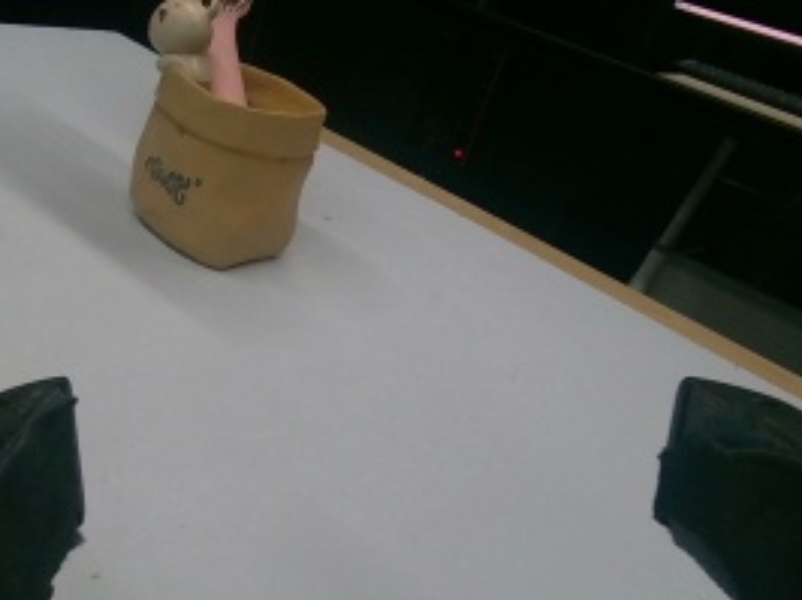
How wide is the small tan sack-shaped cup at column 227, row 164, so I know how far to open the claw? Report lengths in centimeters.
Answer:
7.8
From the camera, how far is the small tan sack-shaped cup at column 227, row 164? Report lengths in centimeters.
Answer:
28.1
